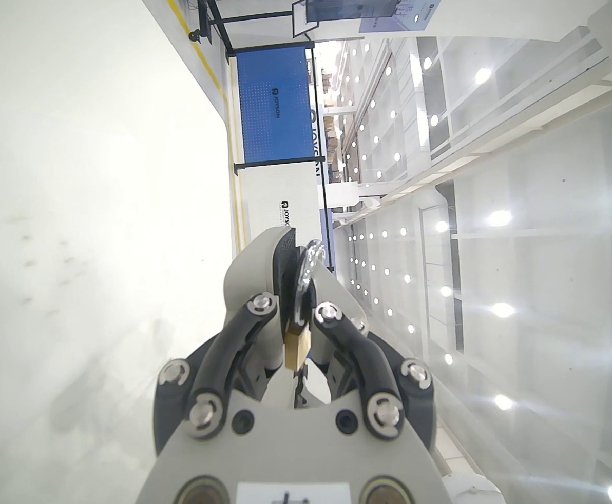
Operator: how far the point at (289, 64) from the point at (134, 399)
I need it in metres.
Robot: 3.62
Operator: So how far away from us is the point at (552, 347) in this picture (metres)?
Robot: 4.46
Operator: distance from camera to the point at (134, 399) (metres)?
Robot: 0.25
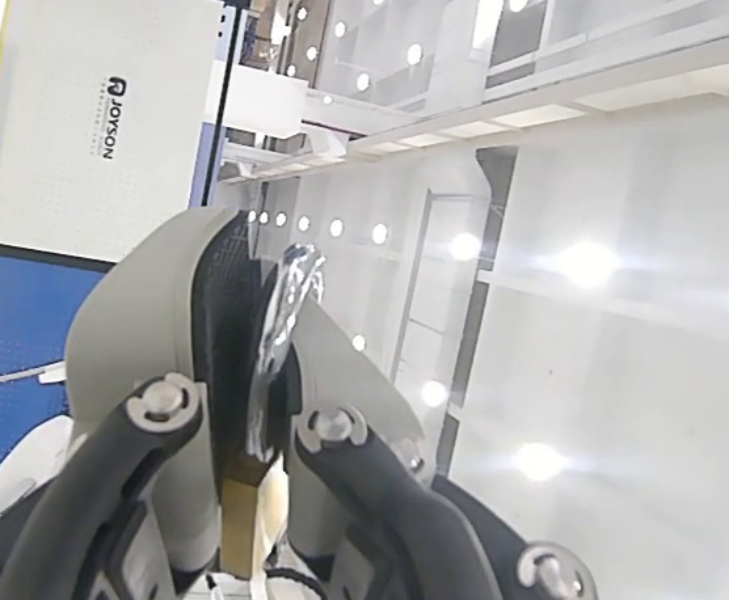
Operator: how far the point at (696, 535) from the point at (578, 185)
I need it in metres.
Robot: 3.31
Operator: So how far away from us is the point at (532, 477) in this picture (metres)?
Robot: 6.93
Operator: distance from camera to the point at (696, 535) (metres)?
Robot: 5.72
